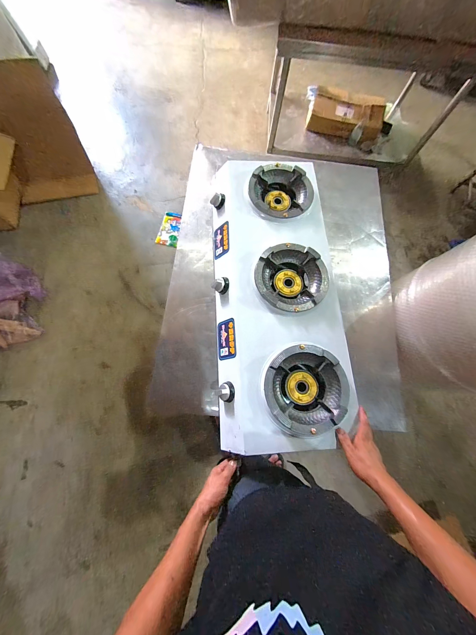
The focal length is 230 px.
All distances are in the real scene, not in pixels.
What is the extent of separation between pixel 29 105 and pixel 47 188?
0.45 m

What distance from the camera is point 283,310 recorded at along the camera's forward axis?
65.6 cm

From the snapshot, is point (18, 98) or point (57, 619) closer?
point (57, 619)

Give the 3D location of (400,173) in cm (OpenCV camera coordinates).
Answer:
(127.4, -112.8, 183.5)

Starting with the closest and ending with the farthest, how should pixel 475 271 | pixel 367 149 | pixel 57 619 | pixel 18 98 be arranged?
1. pixel 475 271
2. pixel 57 619
3. pixel 18 98
4. pixel 367 149

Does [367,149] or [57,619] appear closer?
[57,619]

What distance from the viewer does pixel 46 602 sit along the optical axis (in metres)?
1.10

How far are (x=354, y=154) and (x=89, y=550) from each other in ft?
10.07

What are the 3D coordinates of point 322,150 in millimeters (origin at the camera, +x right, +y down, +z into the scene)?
(650, -1286, 1804)

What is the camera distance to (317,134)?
1901mm

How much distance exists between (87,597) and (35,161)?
250.1 centimetres

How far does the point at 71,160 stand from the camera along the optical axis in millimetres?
1647

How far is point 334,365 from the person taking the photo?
1.991 ft

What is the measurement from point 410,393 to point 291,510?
132.7cm

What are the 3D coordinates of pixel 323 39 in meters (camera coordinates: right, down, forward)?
(0.456, -1.477, 1.245)

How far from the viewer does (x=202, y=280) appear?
778 millimetres

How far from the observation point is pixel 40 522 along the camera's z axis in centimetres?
119.9

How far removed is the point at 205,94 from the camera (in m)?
2.08

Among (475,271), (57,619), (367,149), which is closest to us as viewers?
(475,271)

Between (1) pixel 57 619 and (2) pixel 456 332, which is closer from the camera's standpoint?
(2) pixel 456 332

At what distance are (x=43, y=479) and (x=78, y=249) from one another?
140.1 cm

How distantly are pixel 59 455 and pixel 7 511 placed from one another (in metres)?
0.33

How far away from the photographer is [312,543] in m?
0.41
